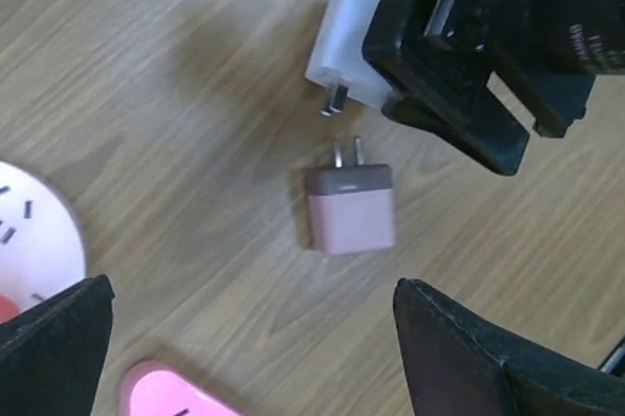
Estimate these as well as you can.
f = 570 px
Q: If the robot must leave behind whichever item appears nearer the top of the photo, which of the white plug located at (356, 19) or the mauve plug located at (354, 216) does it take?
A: the mauve plug
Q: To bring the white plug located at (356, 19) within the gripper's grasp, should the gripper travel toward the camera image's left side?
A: no
